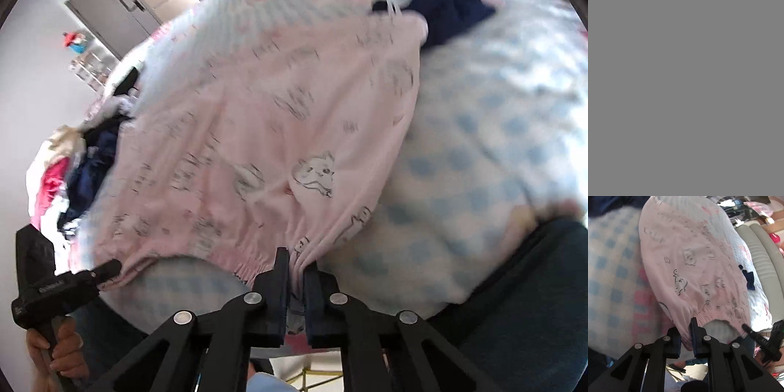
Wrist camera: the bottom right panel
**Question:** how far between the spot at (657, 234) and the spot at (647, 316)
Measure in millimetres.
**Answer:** 129 mm

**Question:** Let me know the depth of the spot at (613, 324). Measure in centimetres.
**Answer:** 7.5 cm

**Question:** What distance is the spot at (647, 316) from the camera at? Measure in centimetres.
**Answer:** 10.5 cm

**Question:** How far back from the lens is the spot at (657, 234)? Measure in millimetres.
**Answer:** 128 mm

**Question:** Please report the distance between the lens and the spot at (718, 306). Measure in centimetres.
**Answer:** 18.7 cm

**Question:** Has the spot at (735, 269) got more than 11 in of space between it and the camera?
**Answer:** Yes

